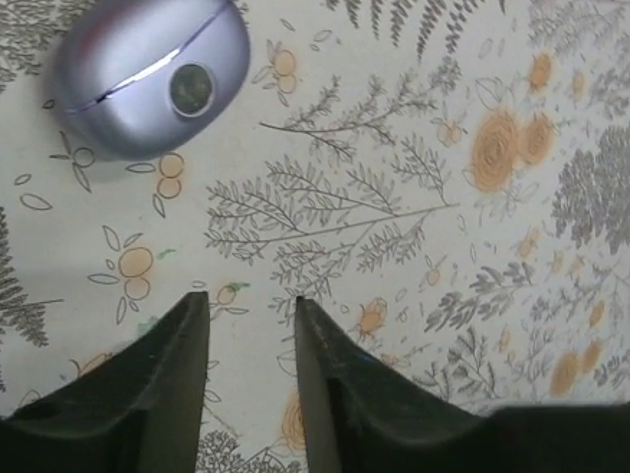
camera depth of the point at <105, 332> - 19.4 centimetres
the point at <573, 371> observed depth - 46.1 centimetres
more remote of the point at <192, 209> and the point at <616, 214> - the point at <616, 214>
